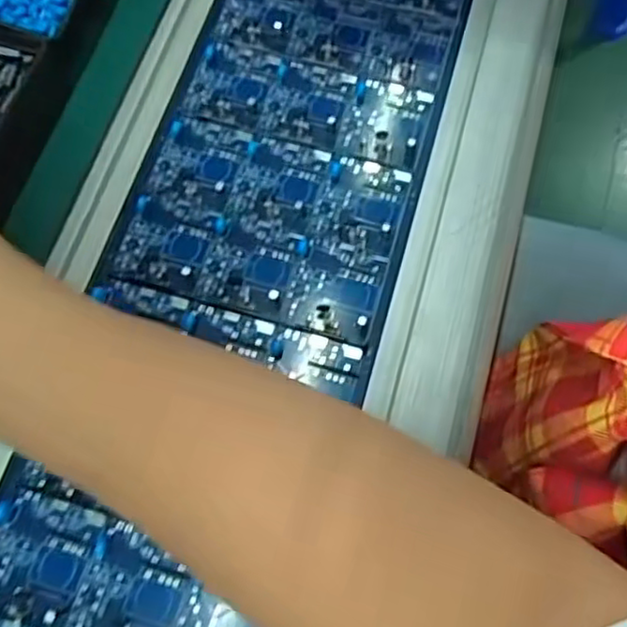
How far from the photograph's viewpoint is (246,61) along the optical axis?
0.35 meters

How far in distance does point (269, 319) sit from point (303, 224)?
1.95 inches

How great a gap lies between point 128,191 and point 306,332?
0.372 ft

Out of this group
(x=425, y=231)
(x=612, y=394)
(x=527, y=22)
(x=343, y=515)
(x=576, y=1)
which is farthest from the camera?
(x=576, y=1)

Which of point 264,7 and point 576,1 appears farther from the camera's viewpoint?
point 576,1

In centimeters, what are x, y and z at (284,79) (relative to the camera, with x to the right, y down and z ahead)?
(-1.5, -12.5, 34.1)

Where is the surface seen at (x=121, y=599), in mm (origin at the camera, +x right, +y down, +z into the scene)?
(-77, 114, 276)

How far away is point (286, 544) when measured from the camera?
201 millimetres

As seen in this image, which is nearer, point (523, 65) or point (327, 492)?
point (327, 492)

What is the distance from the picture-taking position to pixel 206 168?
12.95 inches

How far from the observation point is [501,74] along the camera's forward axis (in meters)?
0.34

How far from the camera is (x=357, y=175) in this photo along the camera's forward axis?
324 mm

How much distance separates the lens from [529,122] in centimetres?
33.7

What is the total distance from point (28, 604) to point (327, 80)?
0.28 metres

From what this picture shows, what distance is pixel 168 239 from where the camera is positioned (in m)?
0.32

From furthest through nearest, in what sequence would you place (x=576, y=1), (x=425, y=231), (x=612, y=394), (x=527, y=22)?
1. (x=576, y=1)
2. (x=527, y=22)
3. (x=425, y=231)
4. (x=612, y=394)

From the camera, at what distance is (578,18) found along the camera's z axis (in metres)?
1.04

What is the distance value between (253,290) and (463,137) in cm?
13.2

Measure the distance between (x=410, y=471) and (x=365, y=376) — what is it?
0.08 m

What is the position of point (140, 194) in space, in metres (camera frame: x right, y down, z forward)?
(-0.085, -0.059, 0.325)

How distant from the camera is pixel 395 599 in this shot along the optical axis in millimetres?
194

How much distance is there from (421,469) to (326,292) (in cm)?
10.9

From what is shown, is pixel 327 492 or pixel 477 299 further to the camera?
pixel 477 299
